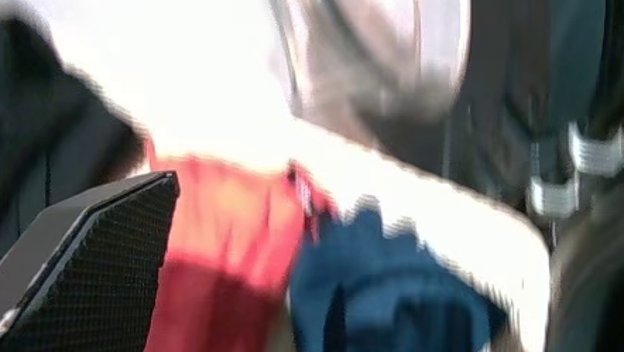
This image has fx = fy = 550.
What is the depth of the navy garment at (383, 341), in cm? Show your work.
Actual size ~ 12.3 cm
Opposite edges: (295, 341), (492, 341)
Apparent size = 492 - 295 = 197 px
Depth = focal length * actual size / apparent size = 550 * 12.3 / 197 = 34.3 cm
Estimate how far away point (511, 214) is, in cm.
33.7
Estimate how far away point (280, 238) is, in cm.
34.9
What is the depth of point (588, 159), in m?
0.28
